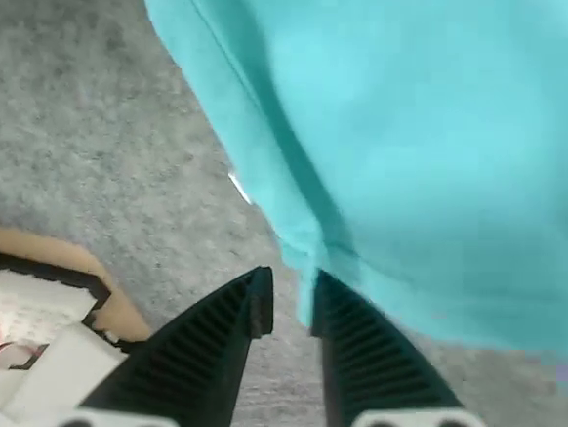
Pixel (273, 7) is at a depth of 5.5 inches.
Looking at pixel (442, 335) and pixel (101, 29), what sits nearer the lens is pixel (101, 29).
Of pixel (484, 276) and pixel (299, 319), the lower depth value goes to pixel (484, 276).
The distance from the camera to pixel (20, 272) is 9.4 inches.
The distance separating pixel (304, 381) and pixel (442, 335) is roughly 3.4 inches.
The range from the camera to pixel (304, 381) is 9.6 inches.
